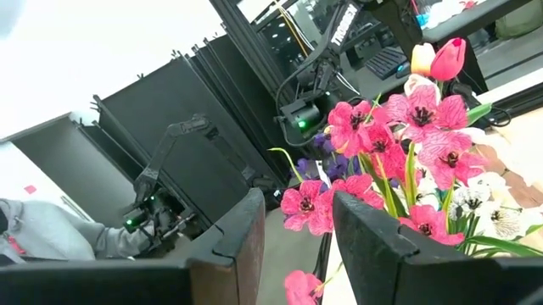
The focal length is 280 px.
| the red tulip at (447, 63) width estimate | 31 mm |
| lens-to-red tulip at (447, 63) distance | 309 mm |
